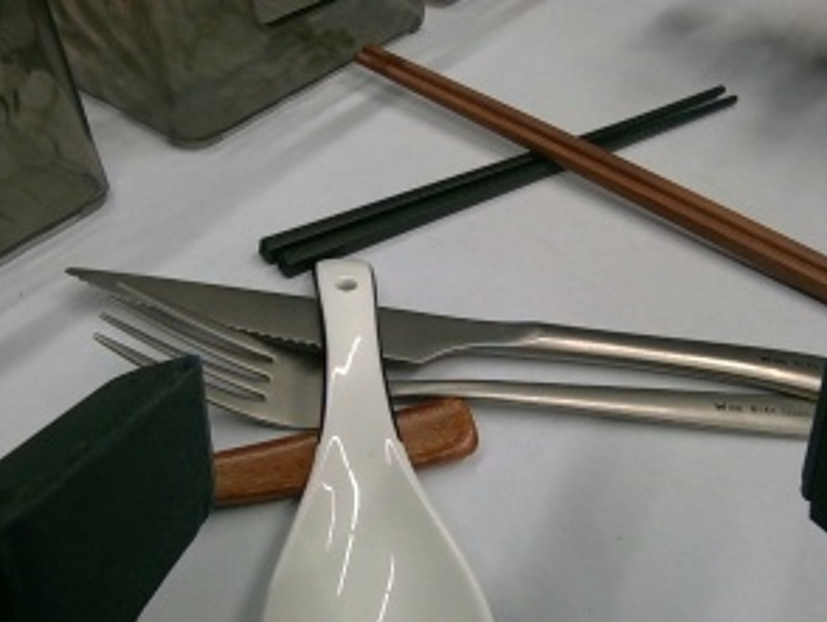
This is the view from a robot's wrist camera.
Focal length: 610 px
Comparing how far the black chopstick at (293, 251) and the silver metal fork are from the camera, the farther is the black chopstick.
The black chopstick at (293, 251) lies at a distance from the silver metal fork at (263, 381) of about 4.8cm.
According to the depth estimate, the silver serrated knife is 16.5cm from the camera.
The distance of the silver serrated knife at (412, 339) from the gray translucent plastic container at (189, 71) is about 11.8cm.
